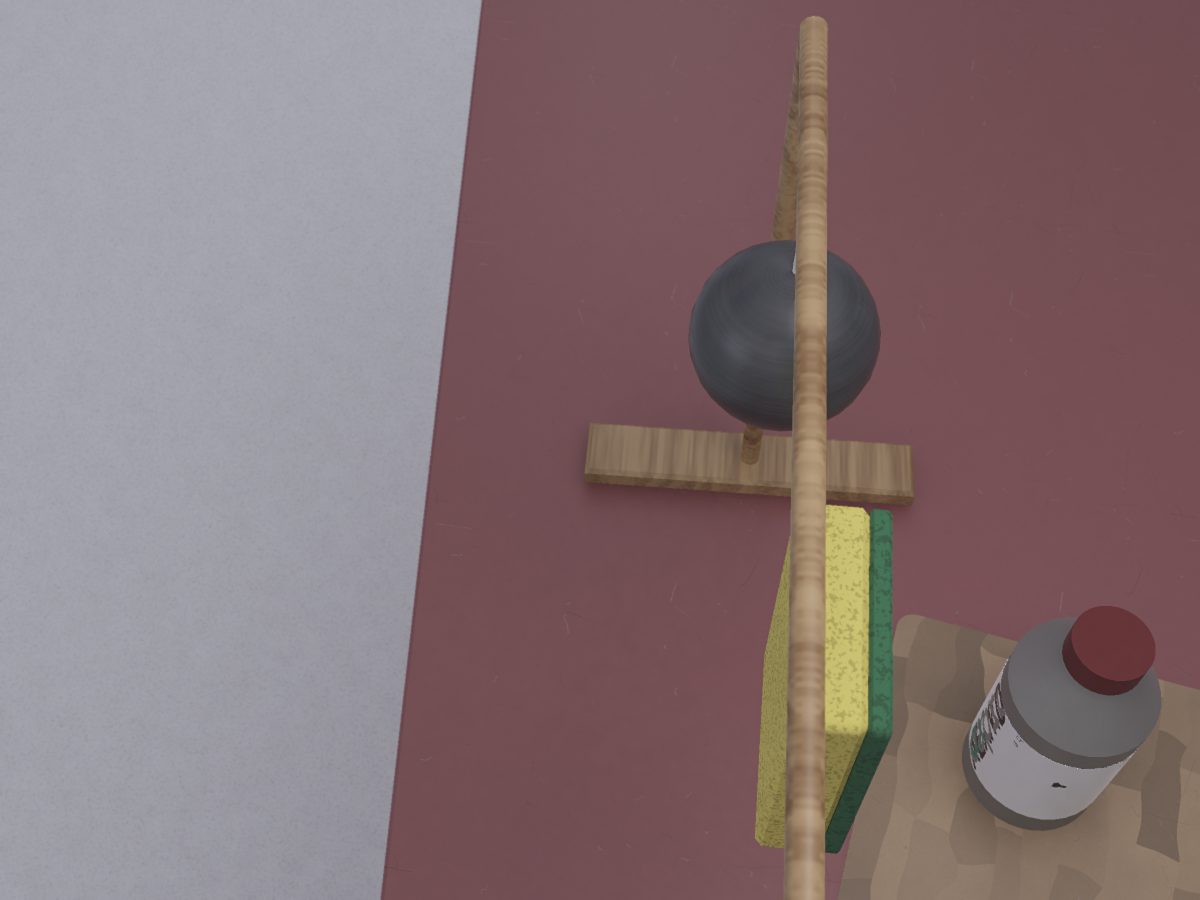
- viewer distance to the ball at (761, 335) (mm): 464
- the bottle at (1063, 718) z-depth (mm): 528
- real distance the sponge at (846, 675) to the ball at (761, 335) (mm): 144
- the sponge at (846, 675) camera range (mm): 356
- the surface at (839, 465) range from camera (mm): 689
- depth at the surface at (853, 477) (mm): 686
